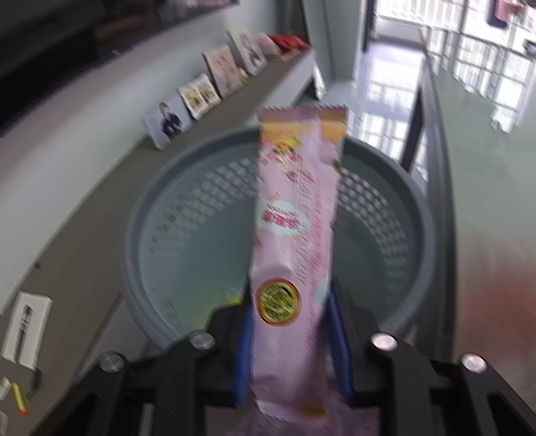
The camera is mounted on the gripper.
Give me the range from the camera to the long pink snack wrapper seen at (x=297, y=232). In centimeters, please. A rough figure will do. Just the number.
10

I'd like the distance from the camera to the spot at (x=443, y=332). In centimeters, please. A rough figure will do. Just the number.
15

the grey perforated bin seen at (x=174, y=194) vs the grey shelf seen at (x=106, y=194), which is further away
grey shelf

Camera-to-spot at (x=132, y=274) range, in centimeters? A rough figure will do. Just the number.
20

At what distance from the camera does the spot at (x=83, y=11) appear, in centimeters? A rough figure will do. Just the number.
46

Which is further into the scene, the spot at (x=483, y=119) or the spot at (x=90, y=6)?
spot at (x=90, y=6)

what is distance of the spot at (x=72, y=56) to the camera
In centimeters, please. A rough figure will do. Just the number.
49

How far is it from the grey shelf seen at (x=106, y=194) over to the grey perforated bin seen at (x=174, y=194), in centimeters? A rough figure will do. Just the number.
57

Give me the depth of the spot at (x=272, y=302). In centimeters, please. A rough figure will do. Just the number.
10

